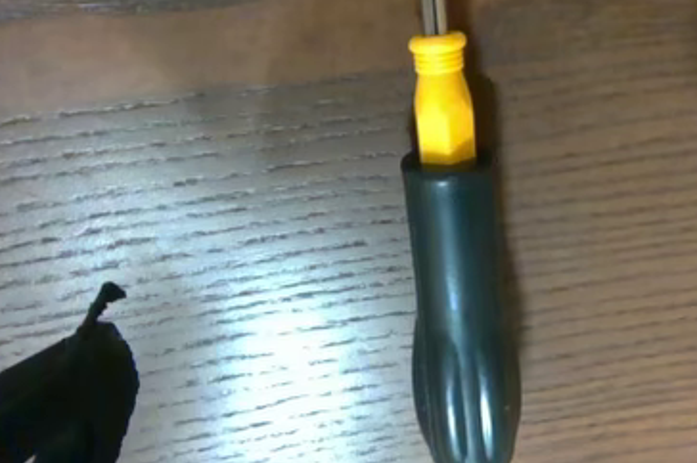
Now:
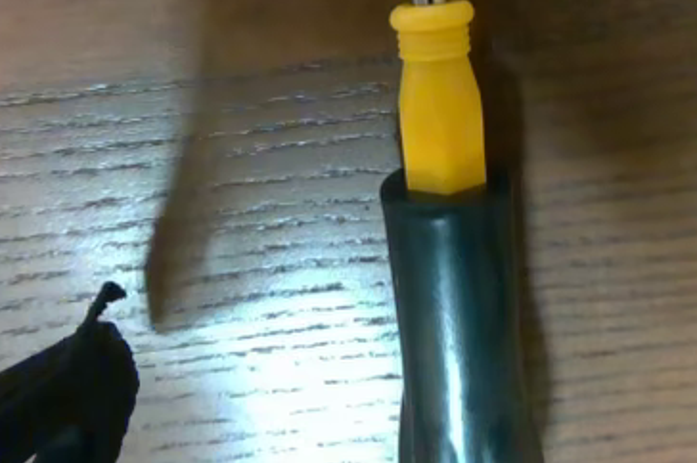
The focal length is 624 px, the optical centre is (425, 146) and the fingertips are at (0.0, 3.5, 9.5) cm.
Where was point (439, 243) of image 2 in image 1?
[443, 199]
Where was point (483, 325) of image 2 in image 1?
[476, 258]
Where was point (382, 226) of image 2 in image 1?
[399, 192]
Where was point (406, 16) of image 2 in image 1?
[420, 43]
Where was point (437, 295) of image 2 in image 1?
[441, 236]
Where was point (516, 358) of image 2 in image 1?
[498, 285]
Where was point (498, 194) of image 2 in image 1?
[484, 166]
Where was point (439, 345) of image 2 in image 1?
[444, 271]
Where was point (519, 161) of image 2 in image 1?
[497, 145]
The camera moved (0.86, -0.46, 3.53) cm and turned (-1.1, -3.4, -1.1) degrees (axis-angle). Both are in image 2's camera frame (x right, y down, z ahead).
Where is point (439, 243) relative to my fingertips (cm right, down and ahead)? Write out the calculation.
Match in image 1: (443, 199)
Lens distortion: small
Without the rotation = (443, 199) rotated by (1.1, 3.4, 1.1) degrees = (479, 188)
Disparity in y = 188 - 243 = -55 px
Pixels from centre = 188 - 146 = 42 px
Depth = (focal length * move down - pixels from centre * move ahead) / disparity = (624 * (-0.46) - 42 * 3.53) / (-55) = (-287.04 - 148.26) / (-55) = -435.3 / (-55) = 7.9 cm
Right of the camera = (x - centre x) * depth / focal length = (439 - 425) * 7.9 / 624 = 0.2 cm
Down from the camera = (y - centre y) * depth / focal length = (243 - 146) * 7.9 / 624 = 1.2 cm
Offset = (right, down, depth) - fingertips = (0.2, 1.2, 7.9) - (0.0, 3.5, 9.5) = (0.2, -2.3, -1.6) cm
Between the fingers? no
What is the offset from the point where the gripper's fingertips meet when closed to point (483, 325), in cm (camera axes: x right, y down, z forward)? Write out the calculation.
Match in image 1: (476, 258)
Lens distortion: small
Without the rotation = (476, 258) rotated by (1.1, 3.4, 1.1) degrees = (511, 248)
Disparity in y = 248 - 325 = -77 px
Pixels from centre = 248 - 146 = 102 px
Depth = (focal length * move down - pixels from centre * move ahead) / disparity = (624 * (-0.46) - 102 * 3.53) / (-77) = (-287.04 - 360.06) / (-77) = -647.1 / (-77) = 8.4 cm
Right of the camera = (x - centre x) * depth / focal length = (483 - 425) * 8.4 / 624 = 0.8 cm
Down from the camera = (y - centre y) * depth / focal length = (325 - 146) * 8.4 / 624 = 2.4 cm
Offset = (right, down, depth) - fingertips = (0.8, 2.4, 8.4) - (0.0, 3.5, 9.5) = (0.8, -1.1, -1.1) cm
Between the fingers? maybe
